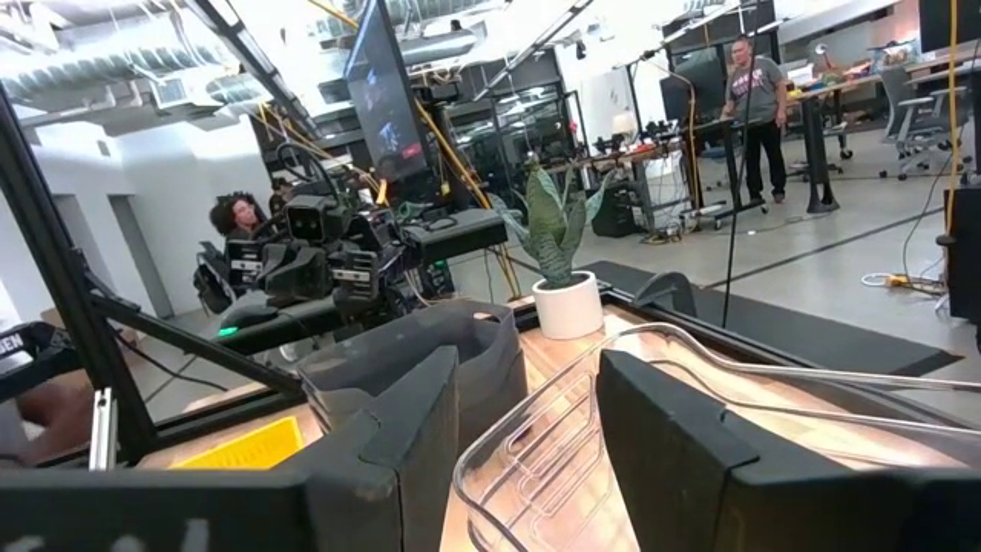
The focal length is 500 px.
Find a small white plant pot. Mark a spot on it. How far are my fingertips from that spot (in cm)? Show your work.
Where the fingertips would meet: at (536, 363), depth ≈ 10.9 cm
Small white plant pot: at (570, 307), depth ≈ 69.1 cm
Ahead = object depth - fingertip depth = 69.1 - 10.9 = 58.2 cm
Right of the fingertips ≈ 10.5 cm
Down from the fingertips ≈ 2.1 cm
Straight-line distance = sqrt(ahead^2 + right^2 + down^2) = sqrt(58.2^2 + 10.5^2 + 2.1^2) = 59.2 cm
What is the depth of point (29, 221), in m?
0.596
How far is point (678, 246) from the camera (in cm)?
398.4
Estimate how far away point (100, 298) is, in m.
0.641
